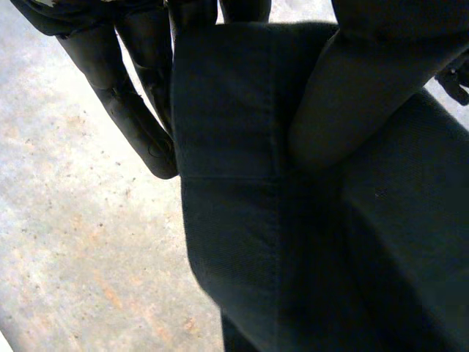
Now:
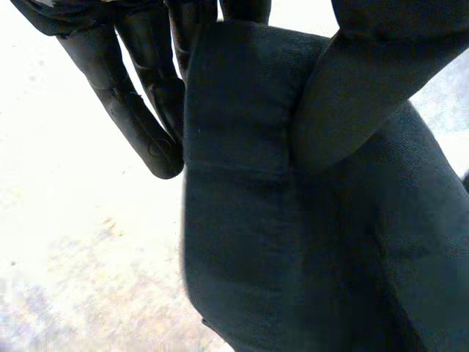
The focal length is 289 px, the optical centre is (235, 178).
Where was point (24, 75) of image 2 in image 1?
[119, 191]
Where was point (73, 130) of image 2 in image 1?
[156, 234]
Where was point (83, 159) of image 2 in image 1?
[164, 261]
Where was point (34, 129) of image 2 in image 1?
[125, 236]
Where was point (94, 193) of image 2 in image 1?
[173, 294]
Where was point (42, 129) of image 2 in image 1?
[131, 236]
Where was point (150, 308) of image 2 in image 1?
out of view
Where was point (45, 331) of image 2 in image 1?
out of view
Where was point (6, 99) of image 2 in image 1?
[106, 212]
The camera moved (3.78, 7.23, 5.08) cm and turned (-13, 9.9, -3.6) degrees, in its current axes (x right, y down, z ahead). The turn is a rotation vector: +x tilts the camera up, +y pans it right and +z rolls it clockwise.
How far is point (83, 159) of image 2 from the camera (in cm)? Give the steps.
In image 1: (164, 261)
Lens distortion: small
Corrected for the turn = (164, 261) rotated by (13, -9.9, 3.6) degrees = (109, 190)
Shift in y = 190 - 159 = 31 px
Pixels from centre = 190 - 178 = 12 px
Depth = (focal length · move down - pixels from centre · move ahead) / shift = (289 · 7.23 - 12 · 5.08) / 31 = (2089.47 - 60.96) / 31 = 2028.51 / 31 = 65.4 cm
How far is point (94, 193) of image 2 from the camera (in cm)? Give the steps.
In image 1: (173, 294)
Lens distortion: small
Corrected for the turn = (173, 294) rotated by (13, -9.9, 3.6) degrees = (118, 222)
Shift in y = 222 - 193 = 29 px
Pixels from centre = 222 - 178 = 44 px
Depth = (focal length · move down - pixels from centre · move ahead) / shift = (289 · 7.23 - 44 · 5.08) / 29 = (2089.47 - 223.52) / 29 = 1865.95 / 29 = 64.3 cm
